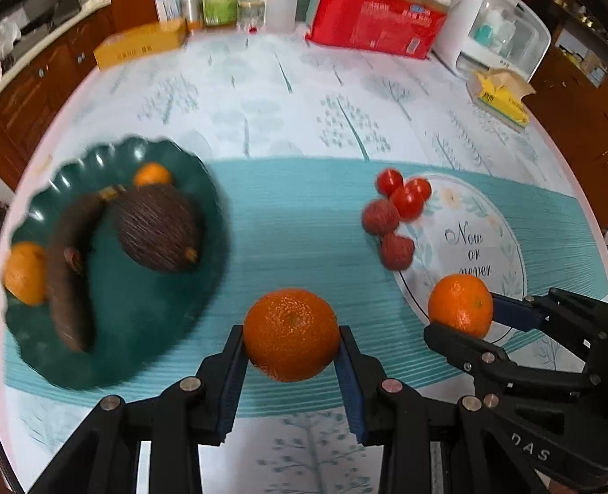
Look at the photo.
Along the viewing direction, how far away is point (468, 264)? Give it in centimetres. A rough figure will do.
Approximately 24 centimetres.
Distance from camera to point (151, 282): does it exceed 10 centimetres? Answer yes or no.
yes
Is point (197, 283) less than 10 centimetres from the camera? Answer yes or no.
no
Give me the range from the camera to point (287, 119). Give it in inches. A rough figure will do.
Close to 12 inches.
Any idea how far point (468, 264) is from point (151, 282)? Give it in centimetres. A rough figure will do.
Best guess: 29 centimetres.
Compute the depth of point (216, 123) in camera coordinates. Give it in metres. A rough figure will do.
Roughly 0.28 metres.
